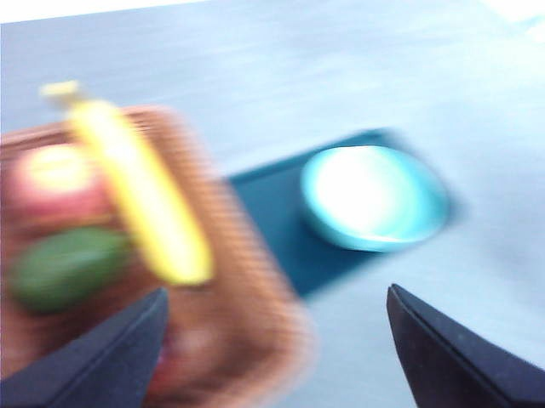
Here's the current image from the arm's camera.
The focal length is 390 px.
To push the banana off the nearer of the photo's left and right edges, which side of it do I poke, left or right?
Right.
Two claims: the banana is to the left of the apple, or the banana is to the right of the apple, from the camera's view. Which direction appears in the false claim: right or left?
Left.
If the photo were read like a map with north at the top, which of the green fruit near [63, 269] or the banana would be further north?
The banana.
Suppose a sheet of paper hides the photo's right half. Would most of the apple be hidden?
No.
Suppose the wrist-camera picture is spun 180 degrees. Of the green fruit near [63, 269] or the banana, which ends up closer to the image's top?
The green fruit.
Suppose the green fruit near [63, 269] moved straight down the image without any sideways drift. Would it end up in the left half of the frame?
Yes.
